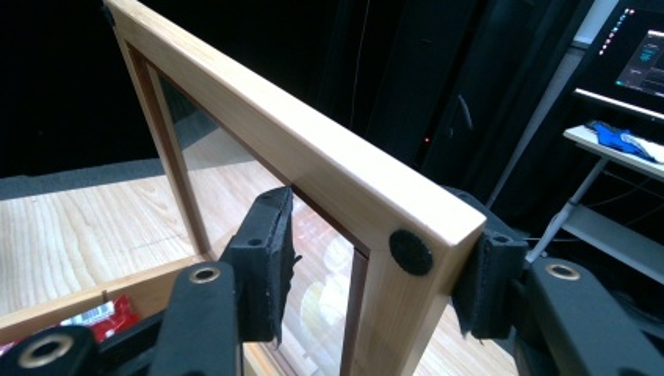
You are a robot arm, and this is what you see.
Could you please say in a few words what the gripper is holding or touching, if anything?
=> A wooden frame with a clear panel
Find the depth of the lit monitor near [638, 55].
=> 139 cm
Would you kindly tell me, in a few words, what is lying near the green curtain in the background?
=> The curtain is black, not green.
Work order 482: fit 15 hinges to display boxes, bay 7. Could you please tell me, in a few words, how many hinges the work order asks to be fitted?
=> 15 hinges
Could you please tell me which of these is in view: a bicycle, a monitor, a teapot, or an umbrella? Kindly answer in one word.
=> Monitor
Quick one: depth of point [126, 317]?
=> 27 cm
